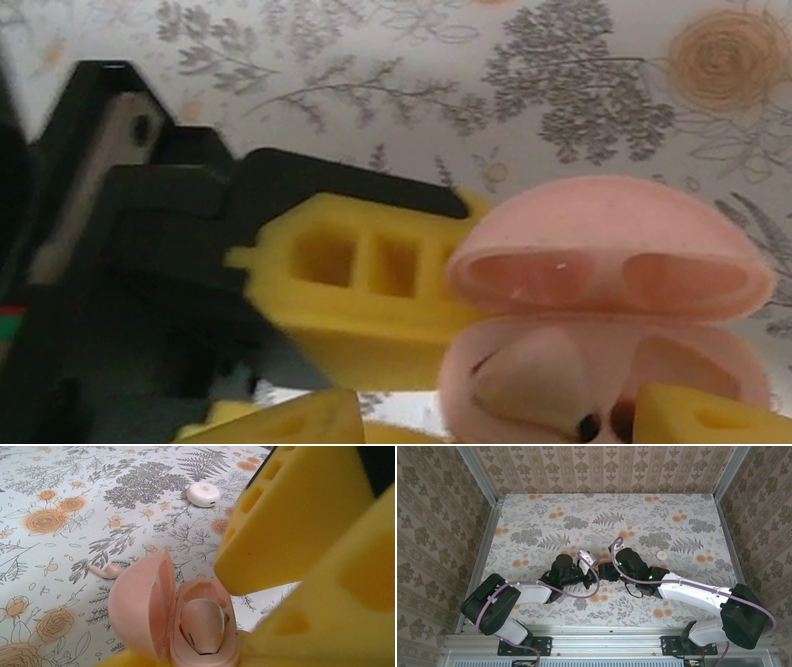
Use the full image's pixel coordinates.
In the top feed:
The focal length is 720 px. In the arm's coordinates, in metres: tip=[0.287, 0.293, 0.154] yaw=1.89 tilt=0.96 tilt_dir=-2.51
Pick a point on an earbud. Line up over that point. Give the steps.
Earbud: pixel (528, 379)
Spot straight below the gripper: (521, 426)
Offset right in the image ~ 0.001 m
Offset up in the image ~ 0.006 m
Image right, in the arm's axes = (cos(yaw), sin(yaw)) = (cos(1.89), sin(1.89)) = (-0.314, 0.949)
Image up, in the arm's axes = (-sin(yaw), cos(yaw)) = (-0.949, -0.314)
Move = offset right * image right + offset up * image up = 0.001 * (-0.314, 0.949) + 0.006 * (-0.949, -0.314) = (-0.006, -0.001) m
Goal = tip + move = (0.287, 0.293) + (-0.006, -0.001) = (0.281, 0.292) m
Distance to move = sqrt((-0.006)**2 + (-0.001)**2) = 0.006 m
Lined up to begin with (within 0.02 m)? 0.006 < 0.02, so yes
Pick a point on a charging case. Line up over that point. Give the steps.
Charging case: pixel (605, 259)
Spot straight below the gripper: (521, 426)
Offset right in the image ~ 0.014 m
Offset up in the image ~ 0.021 m
Image right, in the arm's axes = (cos(yaw), sin(yaw)) = (cos(1.89), sin(1.89)) = (-0.314, 0.949)
Image up, in the arm's axes = (-sin(yaw), cos(yaw)) = (-0.949, -0.314)
Move = offset right * image right + offset up * image up = 0.014 * (-0.314, 0.949) + 0.021 * (-0.949, -0.314) = (-0.024, 0.007) m
Goal = tip + move = (0.287, 0.293) + (-0.024, 0.007) = (0.263, 0.300) m
Distance to move = sqrt((-0.024)**2 + 0.007**2) = 0.025 m
Lined up to begin with (within 0.02 m)? 0.025 >= 0.02, so no
